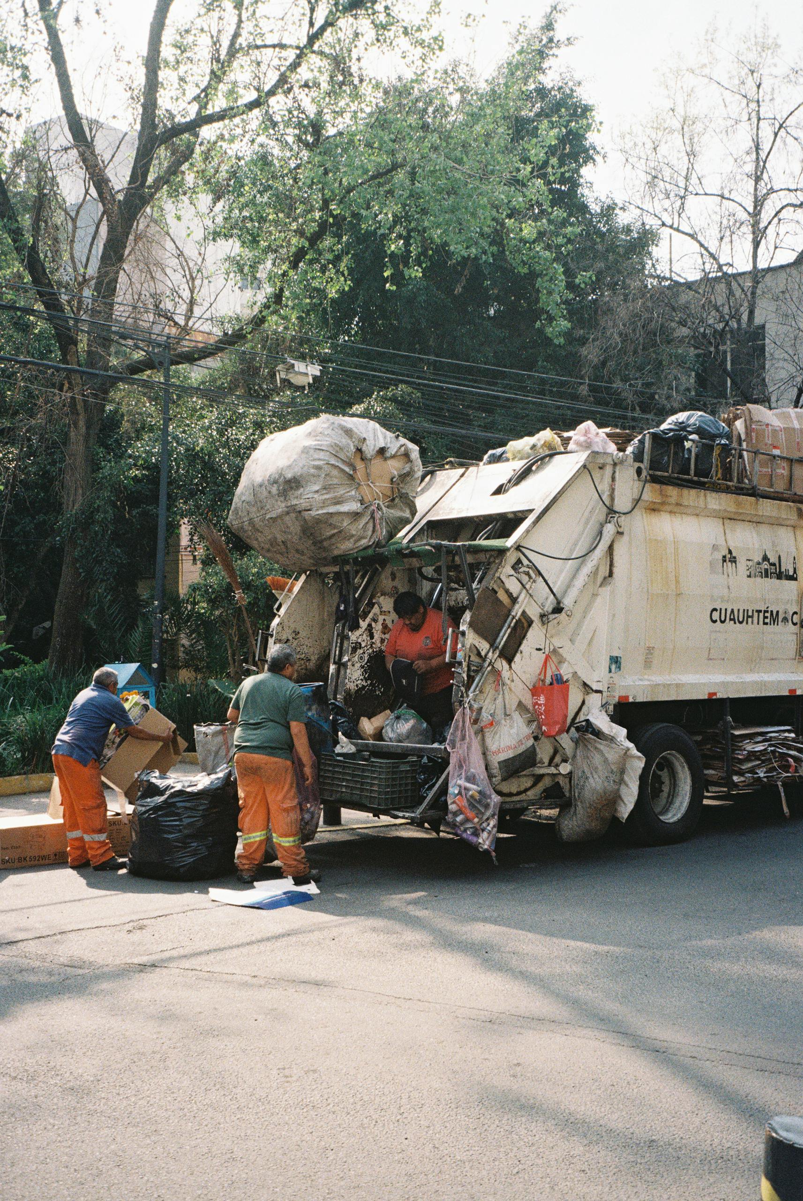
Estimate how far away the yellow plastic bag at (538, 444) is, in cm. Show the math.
Opposite edges: (506, 451), (559, 438)
Real span ≈ 39.5 cm
Span in the image = sqrt((559 - 506)^2 + (451 - 438)^2) = 55 px
Focal length ≈ 1110 px
Depth = focal length * real span / span in the image = 1110 * 39.5 / 55 = 797.2 cm
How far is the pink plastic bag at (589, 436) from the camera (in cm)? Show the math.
Opposite edges: (568, 446), (616, 448)
Real span ≈ 34.1 cm
Span in the image = sqrt((616 - 568)^2 + (448 - 446)^2) = 48 px
Depth = focal length * real span / span in the image = 1110 * 34.1 / 48 = 788.6 cm
